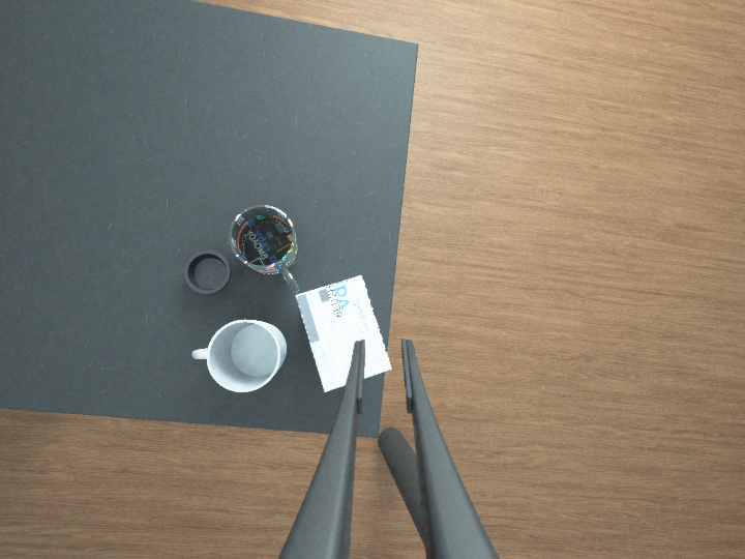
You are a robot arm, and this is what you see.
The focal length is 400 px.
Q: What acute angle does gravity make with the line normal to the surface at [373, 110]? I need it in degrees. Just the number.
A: 0
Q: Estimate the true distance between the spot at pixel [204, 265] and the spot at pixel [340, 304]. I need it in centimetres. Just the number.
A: 26.1
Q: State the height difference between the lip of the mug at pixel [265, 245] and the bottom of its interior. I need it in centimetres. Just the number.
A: 7.5
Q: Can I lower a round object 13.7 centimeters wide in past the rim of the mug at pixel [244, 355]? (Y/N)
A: N
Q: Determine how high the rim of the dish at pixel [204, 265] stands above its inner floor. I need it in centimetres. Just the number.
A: 1.7
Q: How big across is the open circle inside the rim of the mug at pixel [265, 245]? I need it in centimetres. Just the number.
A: 7.6
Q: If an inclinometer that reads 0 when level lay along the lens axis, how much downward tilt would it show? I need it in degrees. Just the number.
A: 80
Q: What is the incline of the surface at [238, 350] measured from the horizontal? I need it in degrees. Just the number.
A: 0
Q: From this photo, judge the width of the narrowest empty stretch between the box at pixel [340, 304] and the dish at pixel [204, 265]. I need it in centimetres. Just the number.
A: 10.7
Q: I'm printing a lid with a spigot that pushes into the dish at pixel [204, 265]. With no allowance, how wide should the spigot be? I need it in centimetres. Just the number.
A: 5.2
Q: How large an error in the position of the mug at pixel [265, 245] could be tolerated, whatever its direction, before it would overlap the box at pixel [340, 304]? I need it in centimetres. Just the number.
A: 1.5
